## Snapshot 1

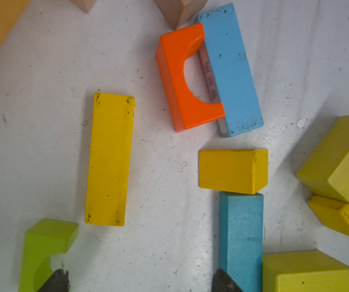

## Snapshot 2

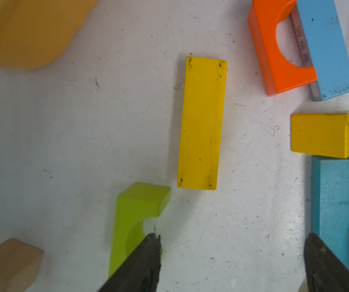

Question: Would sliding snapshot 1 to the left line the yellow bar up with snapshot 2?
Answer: no

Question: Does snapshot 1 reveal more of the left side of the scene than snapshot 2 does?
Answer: no

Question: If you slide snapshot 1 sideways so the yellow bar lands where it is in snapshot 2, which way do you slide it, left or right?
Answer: right

